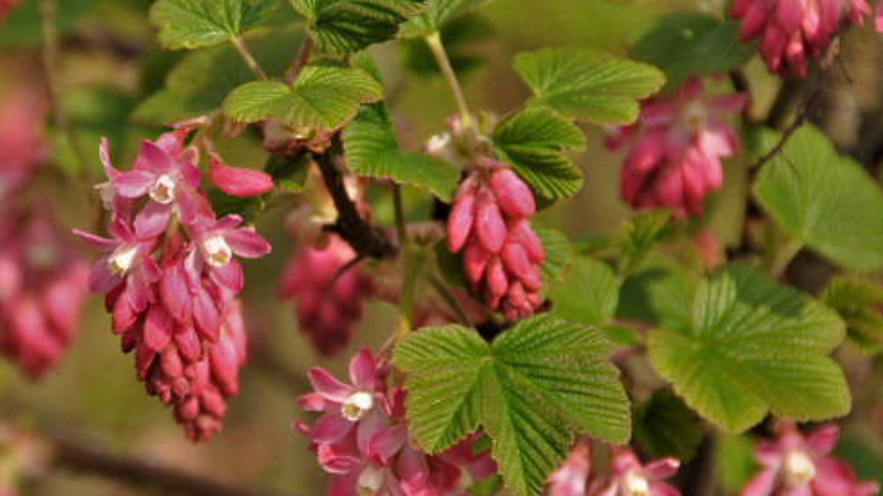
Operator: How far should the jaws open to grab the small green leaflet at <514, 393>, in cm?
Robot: 3.5cm
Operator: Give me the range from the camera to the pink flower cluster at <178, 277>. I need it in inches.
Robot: 11.1in
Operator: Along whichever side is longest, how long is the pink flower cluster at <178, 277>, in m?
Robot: 0.047m
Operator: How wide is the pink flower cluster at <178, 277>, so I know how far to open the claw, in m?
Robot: 0.028m
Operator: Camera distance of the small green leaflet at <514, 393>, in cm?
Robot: 29.2cm
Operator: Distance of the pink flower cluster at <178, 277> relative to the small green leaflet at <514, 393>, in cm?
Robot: 5.6cm
